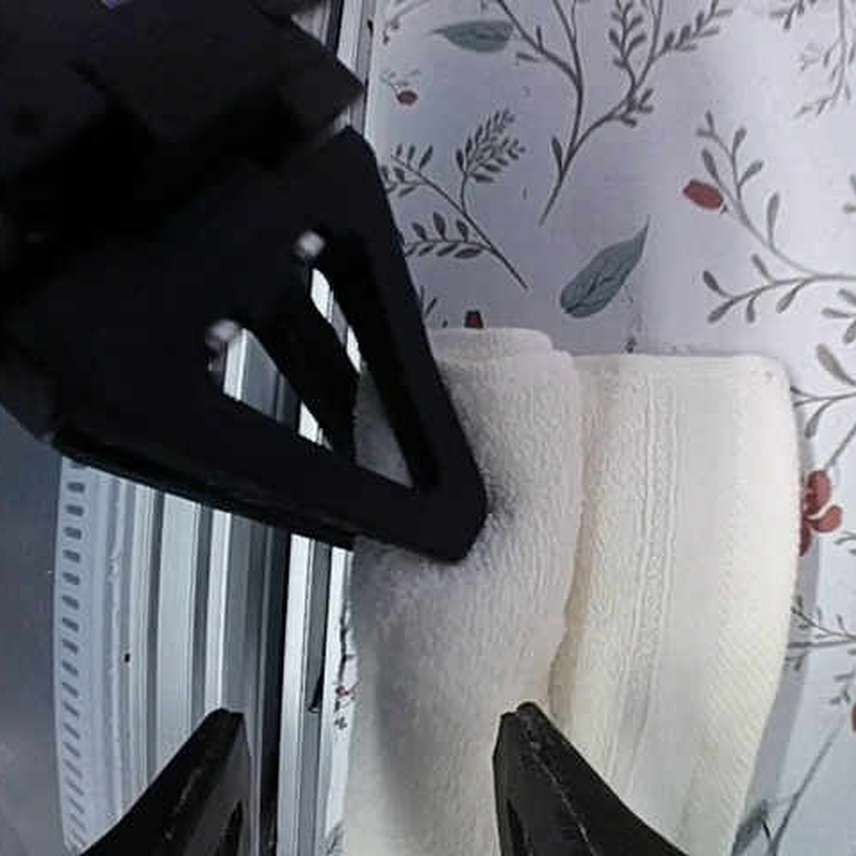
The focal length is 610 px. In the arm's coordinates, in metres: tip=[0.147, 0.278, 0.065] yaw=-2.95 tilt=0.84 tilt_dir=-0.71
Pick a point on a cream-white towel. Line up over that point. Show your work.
Cream-white towel: at (455, 641)
Spot straight below the gripper: (425, 709)
Gap right in the image ≈ 0.007 m
Gap up in the image ≈ 0.014 m
Image right, in the arm's axes = (cos(yaw), sin(yaw)) = (cos(-2.95), sin(-2.95)) = (-0.982, -0.190)
Image up, in the arm's axes = (-sin(yaw), cos(yaw)) = (0.190, -0.982)
Move = gap right · image right + gap up · image up = 0.007 · (-0.982, -0.190) + 0.014 · (0.190, -0.982) = (-0.004, -0.015) m
Target = tip + move = (0.147, 0.278) + (-0.004, -0.015) = (0.143, 0.263) m
Length of the move = √((-0.004)² + (-0.015)²) = 0.016 m
Already lined up (within 0.02 m)? 0.016 < 0.02, so yes
